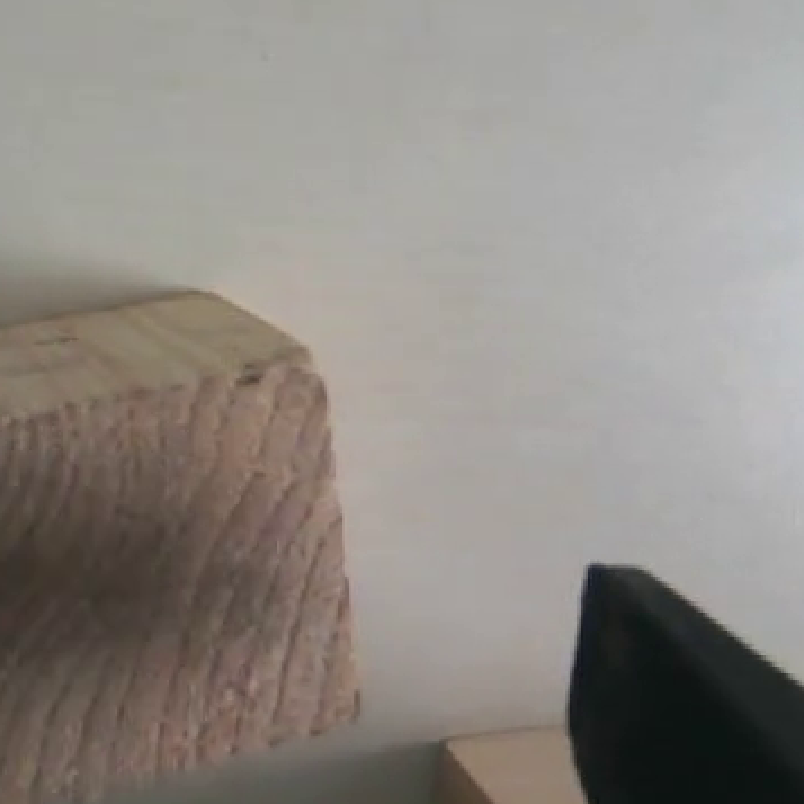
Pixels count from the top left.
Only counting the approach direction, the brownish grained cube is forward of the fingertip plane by 1 cm.
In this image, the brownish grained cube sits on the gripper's left.
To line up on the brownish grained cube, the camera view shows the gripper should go up.
